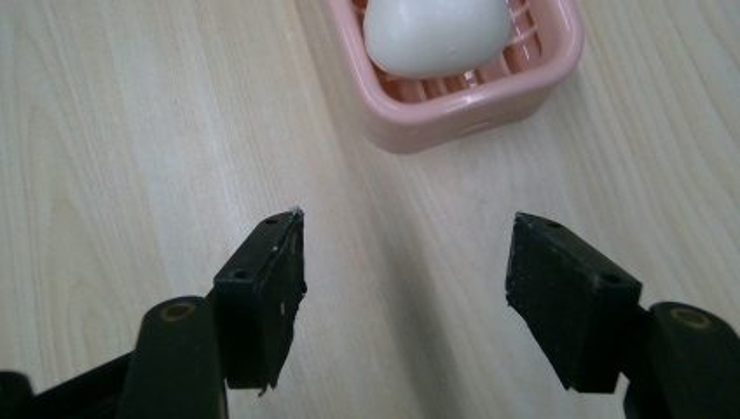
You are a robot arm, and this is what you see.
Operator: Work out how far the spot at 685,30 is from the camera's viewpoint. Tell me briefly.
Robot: About 0.17 m from the camera.
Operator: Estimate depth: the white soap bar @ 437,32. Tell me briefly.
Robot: Somewhere near 0.12 m.
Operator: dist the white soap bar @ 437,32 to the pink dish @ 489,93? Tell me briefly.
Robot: Approximately 0.03 m.
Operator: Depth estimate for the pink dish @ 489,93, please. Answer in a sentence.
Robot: It's 0.13 m away.
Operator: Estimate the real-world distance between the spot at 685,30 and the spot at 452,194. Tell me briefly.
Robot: Estimated: 0.13 m.
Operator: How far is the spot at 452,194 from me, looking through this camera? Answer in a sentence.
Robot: It's 0.16 m away.
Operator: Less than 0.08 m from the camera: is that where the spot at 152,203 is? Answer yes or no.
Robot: no
